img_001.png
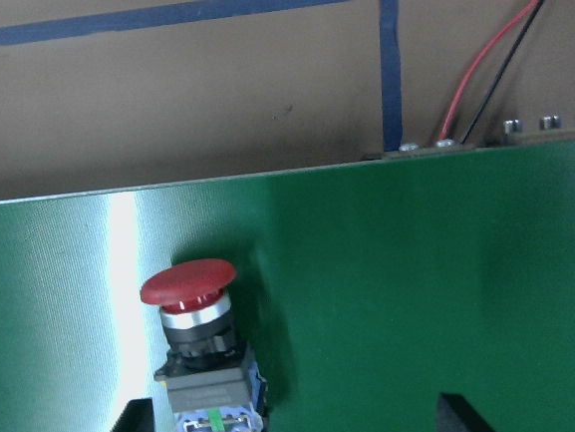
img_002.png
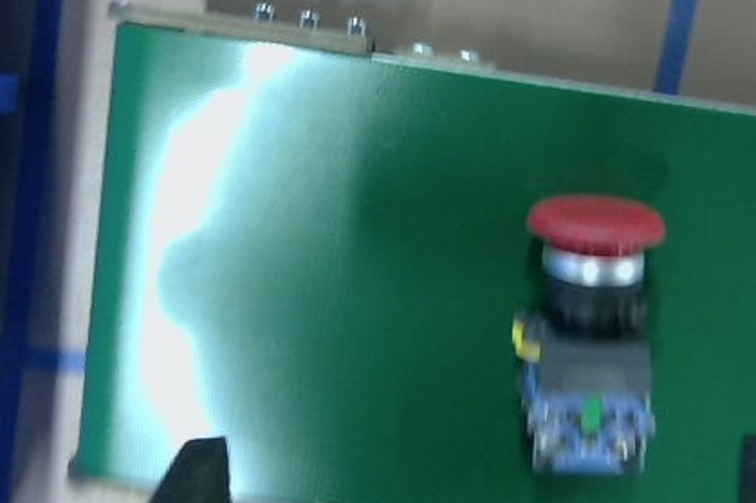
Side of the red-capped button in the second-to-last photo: left.
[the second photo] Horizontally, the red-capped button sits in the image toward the right.
